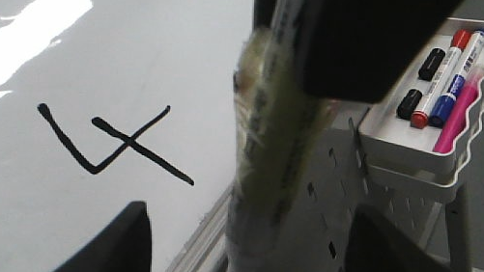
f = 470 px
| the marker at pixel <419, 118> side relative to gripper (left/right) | right |
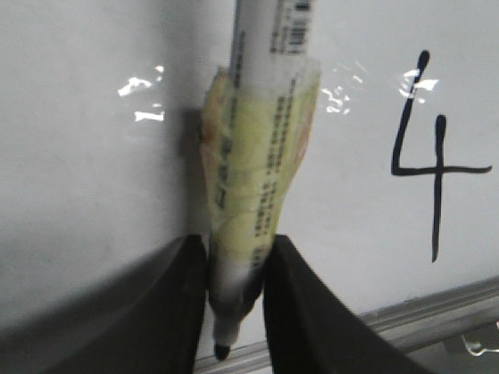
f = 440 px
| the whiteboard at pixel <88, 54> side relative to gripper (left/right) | left |
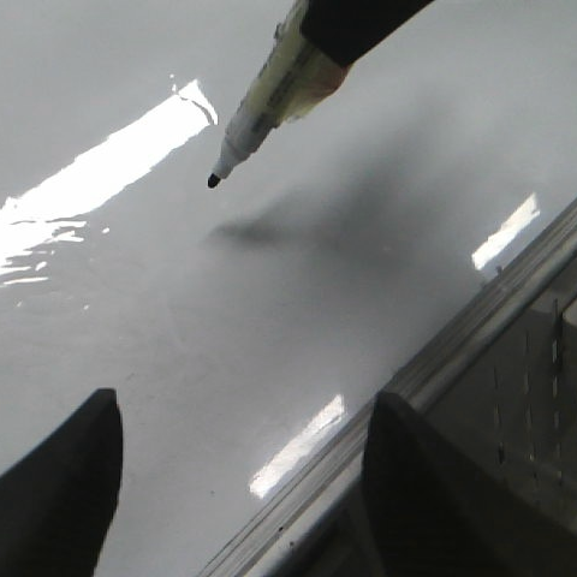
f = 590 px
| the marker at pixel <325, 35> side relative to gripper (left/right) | right |
